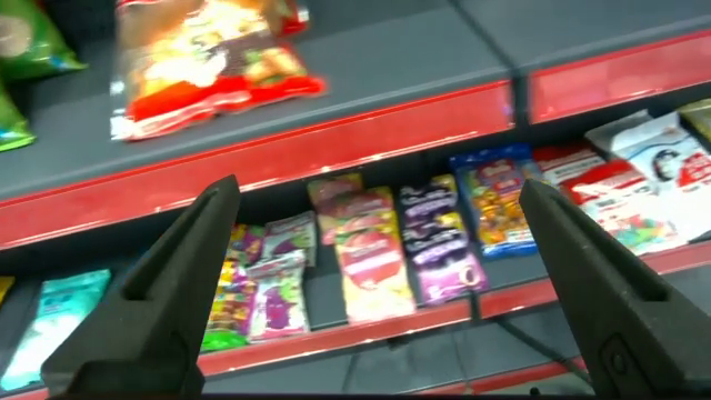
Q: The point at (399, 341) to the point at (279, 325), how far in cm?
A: 43.4 centimetres
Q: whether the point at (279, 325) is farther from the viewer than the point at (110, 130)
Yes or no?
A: yes
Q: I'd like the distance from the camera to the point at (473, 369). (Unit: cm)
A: 89.2 centimetres
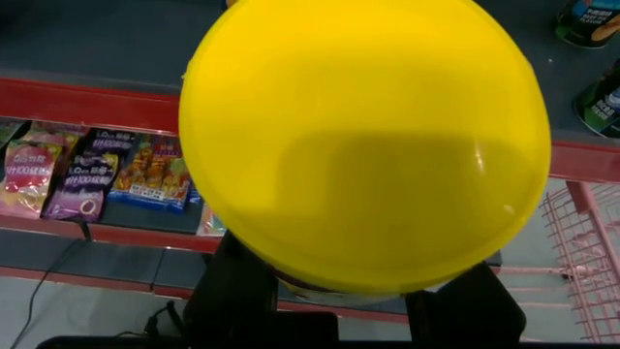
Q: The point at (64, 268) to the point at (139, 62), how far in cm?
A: 98.1 centimetres
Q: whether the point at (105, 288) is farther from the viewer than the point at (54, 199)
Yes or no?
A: yes
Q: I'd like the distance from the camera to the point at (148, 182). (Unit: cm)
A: 68.7 centimetres
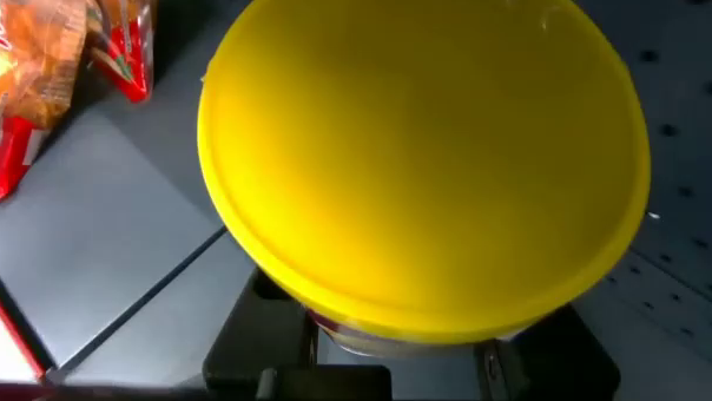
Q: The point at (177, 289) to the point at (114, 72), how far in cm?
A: 21.3 centimetres
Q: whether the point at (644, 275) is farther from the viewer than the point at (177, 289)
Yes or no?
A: no
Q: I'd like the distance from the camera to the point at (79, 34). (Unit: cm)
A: 30.7 centimetres
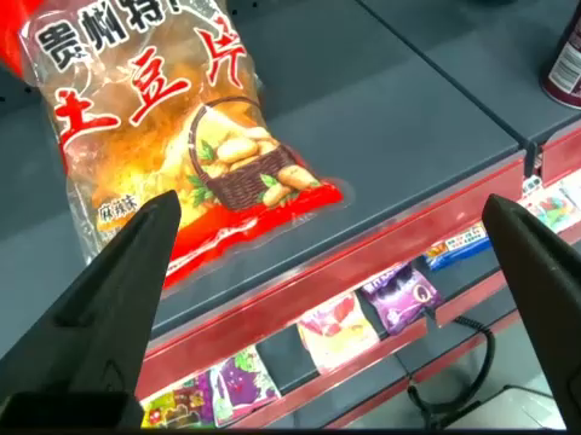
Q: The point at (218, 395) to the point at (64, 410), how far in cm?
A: 60.5 centimetres
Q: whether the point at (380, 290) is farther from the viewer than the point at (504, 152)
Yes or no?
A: yes
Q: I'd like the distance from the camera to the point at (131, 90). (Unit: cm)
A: 27.0 centimetres
